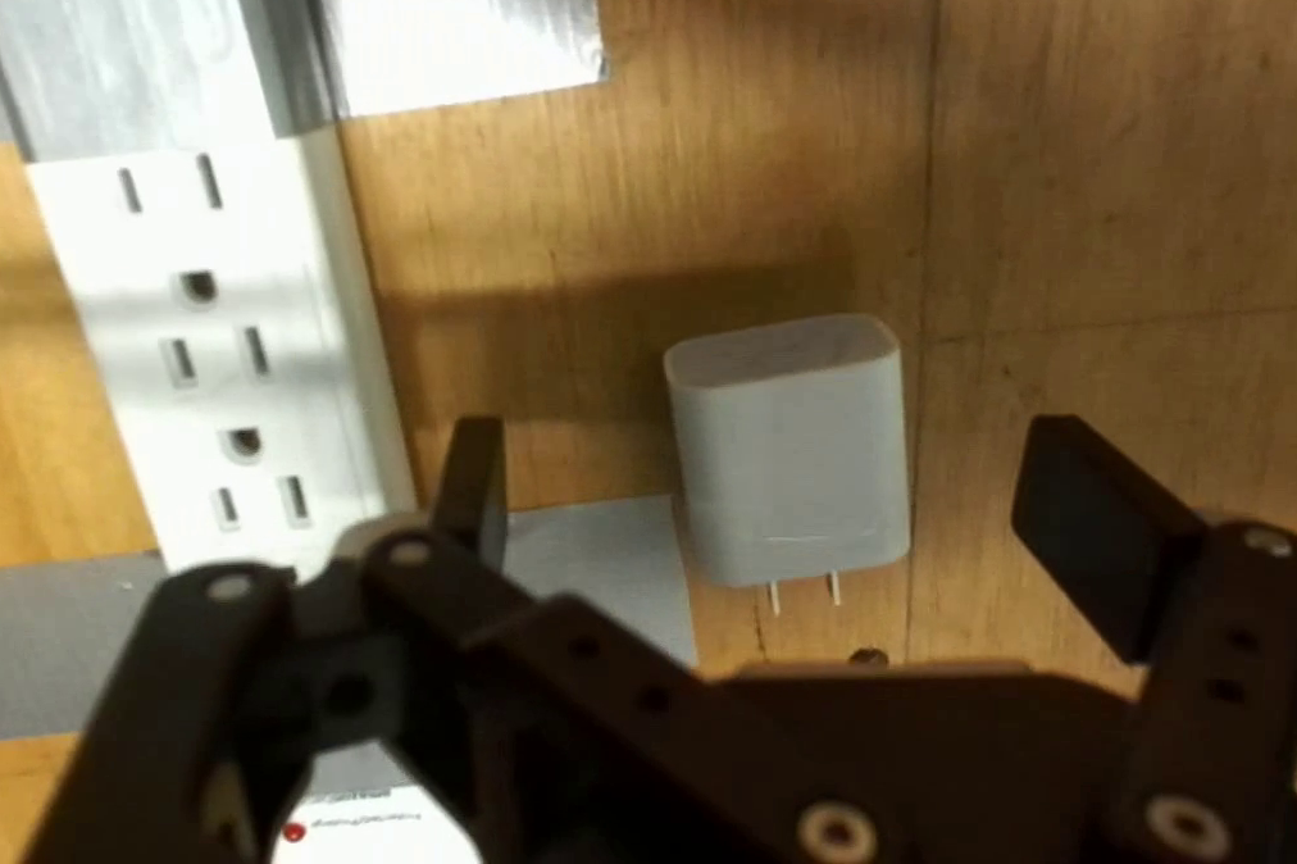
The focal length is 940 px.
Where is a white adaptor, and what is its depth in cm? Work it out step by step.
Location: (788, 391)
Edges: (777, 324), (815, 575)
Apparent size = sqrt((815 - 777)^2 + (575 - 324)^2) = 254 px
True size: about 4.8 cm
Distance from the camera = focal length * true size / apparent size = 940 * 4.8 / 254 = 17.8 cm
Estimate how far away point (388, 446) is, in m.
0.181
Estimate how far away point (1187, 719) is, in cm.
7.8
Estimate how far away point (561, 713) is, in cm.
8.3
